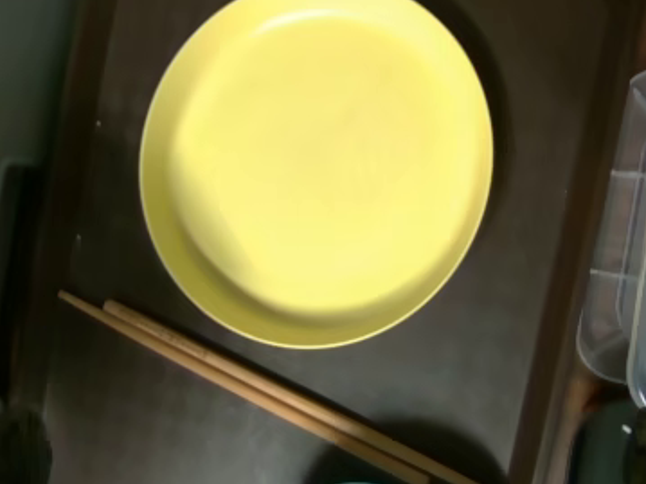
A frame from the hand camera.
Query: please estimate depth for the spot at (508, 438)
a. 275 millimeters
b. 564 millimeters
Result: a. 275 millimeters
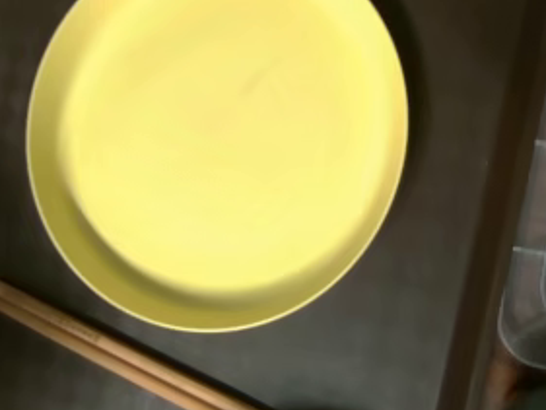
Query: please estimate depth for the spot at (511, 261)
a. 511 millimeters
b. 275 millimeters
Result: b. 275 millimeters
